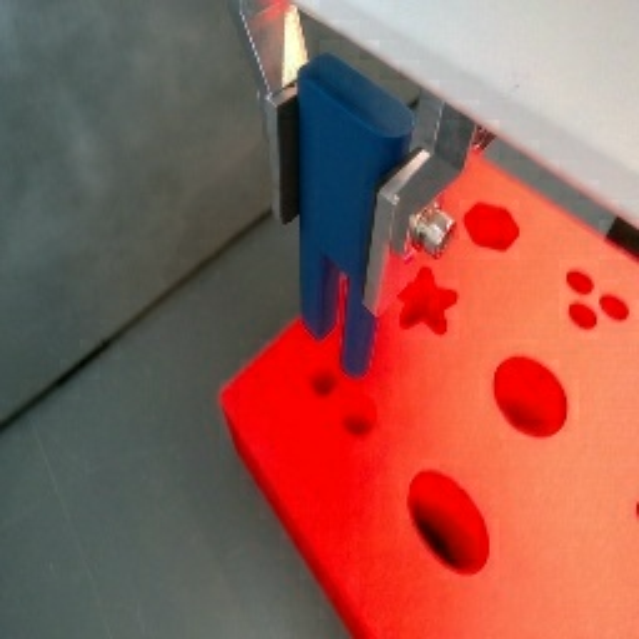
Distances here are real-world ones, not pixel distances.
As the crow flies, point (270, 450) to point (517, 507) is 0.112 m.
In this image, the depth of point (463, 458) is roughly 0.181 m.
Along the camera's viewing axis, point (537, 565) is 0.159 m out.
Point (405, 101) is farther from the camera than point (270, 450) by 0.218 m.
